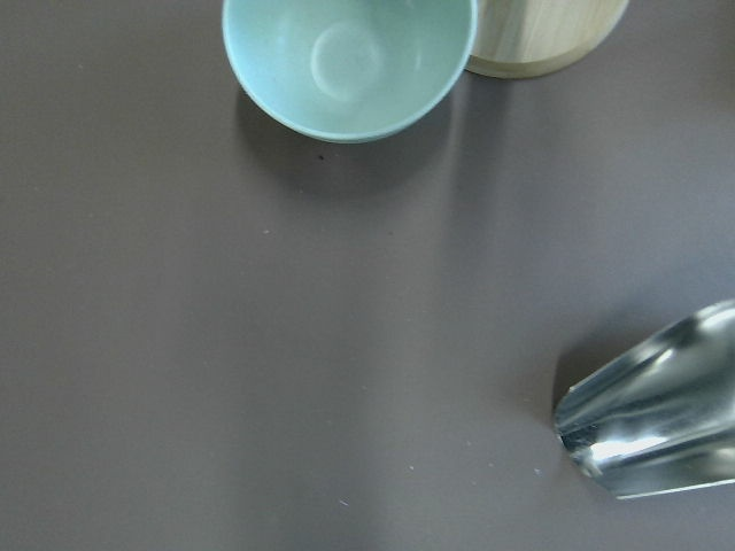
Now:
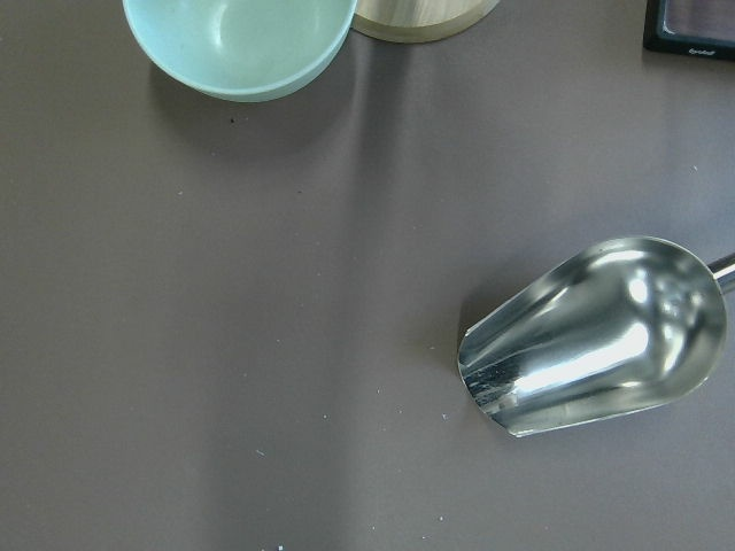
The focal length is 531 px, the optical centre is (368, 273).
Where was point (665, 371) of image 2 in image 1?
out of view
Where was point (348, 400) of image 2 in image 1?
[436, 451]
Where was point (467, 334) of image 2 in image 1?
[570, 392]
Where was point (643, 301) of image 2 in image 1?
out of view
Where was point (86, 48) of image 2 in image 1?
[169, 75]
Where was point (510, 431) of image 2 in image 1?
[608, 491]
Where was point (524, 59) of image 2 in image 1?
[632, 98]
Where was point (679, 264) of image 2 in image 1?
out of view
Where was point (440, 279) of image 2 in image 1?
[536, 329]
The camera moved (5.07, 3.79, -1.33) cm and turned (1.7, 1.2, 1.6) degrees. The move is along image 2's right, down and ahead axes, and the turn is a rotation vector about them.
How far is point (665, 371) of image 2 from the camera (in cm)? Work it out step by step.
Same point in image 1: out of view, so can't triangulate
Depth: about 30.4 cm
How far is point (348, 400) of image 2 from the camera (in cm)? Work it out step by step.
Same point in image 1: (436, 451)
Lens distortion: small
With the camera's turn undone = (436, 451) rotated by (-1.7, -1.2, -1.6) degrees = (431, 466)
Parallax in x = 431 - 348 = 83 px
Pixels from centre = 431 - 368 = 63 px
Depth = (focal length * move right - pixels from centre * move ahead) / parallax = (531 * 5.07 - 63 * (-1.33)) / 83 = (2692.17 - (-83.79)) / 83 = 2775.96 / 83 = 33.4 cm
